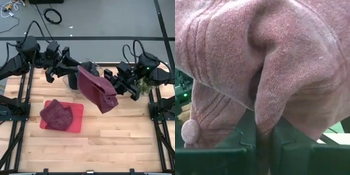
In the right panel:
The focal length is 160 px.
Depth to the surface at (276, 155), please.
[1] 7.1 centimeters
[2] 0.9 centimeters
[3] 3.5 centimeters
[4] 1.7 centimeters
1
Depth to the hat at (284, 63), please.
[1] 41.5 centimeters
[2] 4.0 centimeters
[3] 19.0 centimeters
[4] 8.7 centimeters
4
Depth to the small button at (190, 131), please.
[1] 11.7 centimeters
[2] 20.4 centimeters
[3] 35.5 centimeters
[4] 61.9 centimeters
1
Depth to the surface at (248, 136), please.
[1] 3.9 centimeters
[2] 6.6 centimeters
2
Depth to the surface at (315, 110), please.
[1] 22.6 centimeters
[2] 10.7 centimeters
2
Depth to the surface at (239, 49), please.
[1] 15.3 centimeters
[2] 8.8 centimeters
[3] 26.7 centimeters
2
